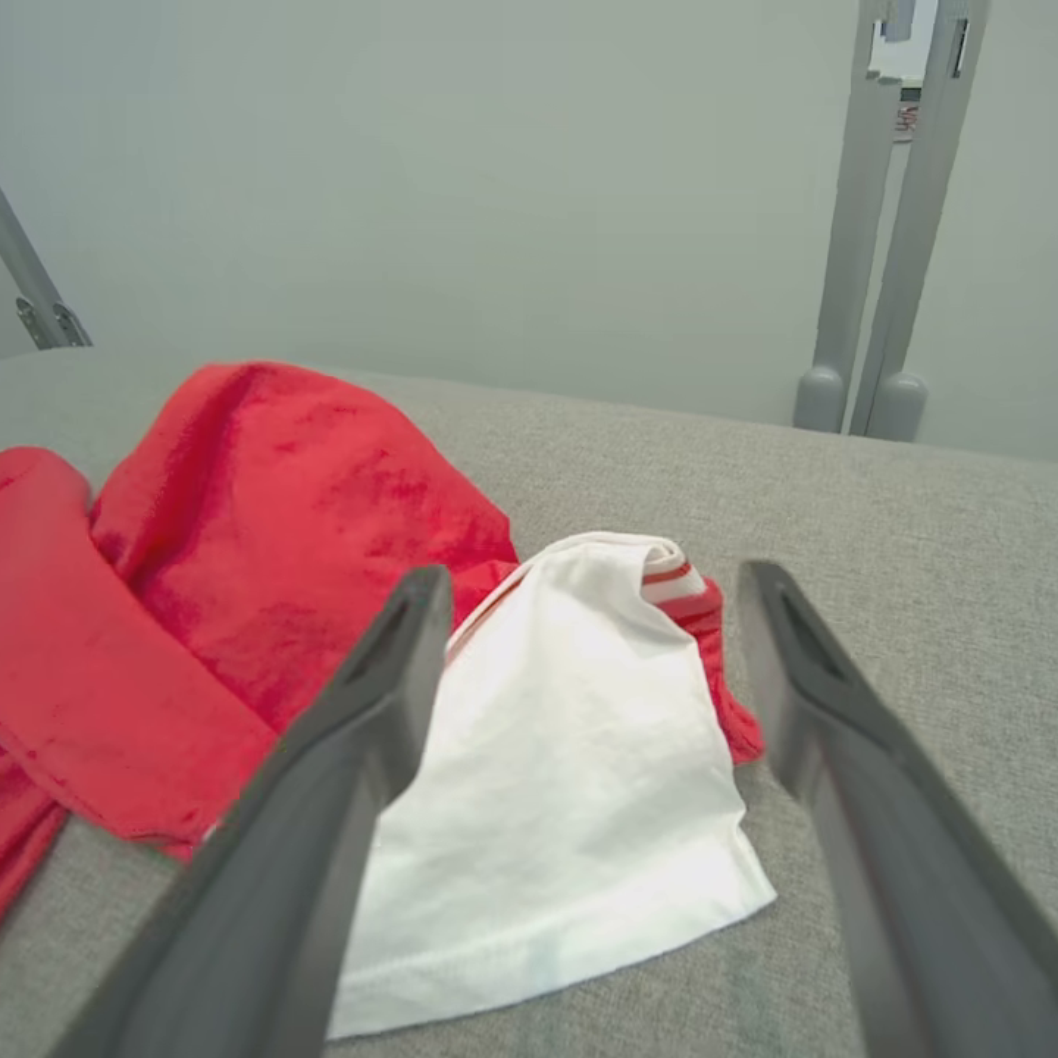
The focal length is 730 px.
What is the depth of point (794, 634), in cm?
9.2
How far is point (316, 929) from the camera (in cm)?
6.4
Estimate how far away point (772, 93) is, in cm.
53.1
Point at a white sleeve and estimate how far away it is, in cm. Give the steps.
Location: (569, 764)
Edges: (471, 612), (570, 985)
Apparent size = sqrt((570 - 471)^2 + (985 - 612)^2) = 386 px
Physical size ≈ 9.9 cm
Distance = focal length * physical size / apparent size = 730 * 9.9 / 386 = 18.7 cm
